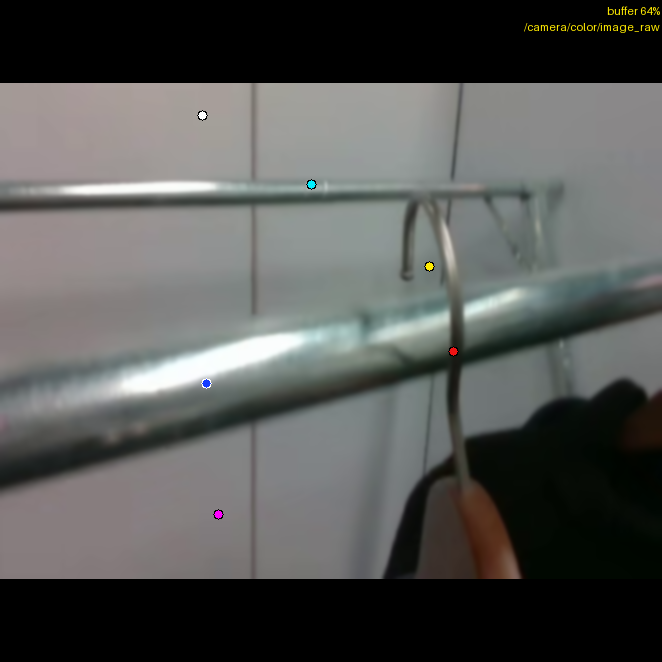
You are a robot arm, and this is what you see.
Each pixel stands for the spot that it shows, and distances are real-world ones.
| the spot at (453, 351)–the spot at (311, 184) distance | 521mm. |
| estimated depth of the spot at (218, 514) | 939mm. |
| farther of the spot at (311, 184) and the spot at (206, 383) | The spot at (311, 184). |
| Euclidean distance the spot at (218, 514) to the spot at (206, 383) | 852mm. |
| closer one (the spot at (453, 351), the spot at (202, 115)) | The spot at (453, 351). |
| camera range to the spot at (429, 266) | 1082mm. |
